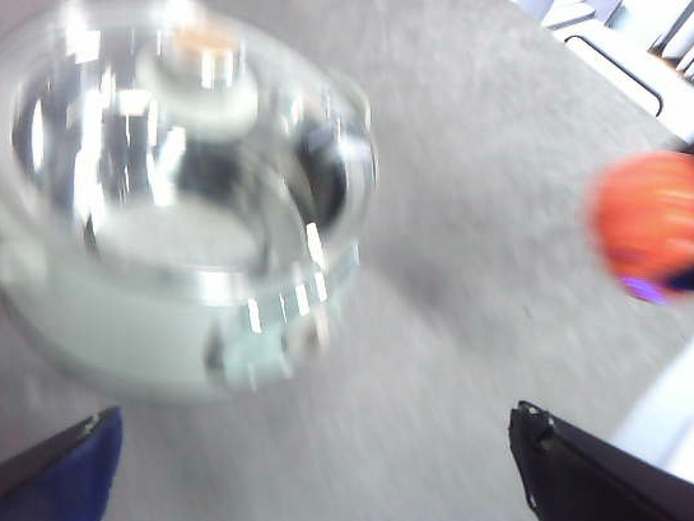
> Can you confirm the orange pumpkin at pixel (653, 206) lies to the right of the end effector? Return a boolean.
true
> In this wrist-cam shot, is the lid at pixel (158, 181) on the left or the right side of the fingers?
left
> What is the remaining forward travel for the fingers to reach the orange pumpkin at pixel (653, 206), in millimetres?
157 mm
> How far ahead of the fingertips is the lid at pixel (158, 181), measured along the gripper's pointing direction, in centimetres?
37.6 cm
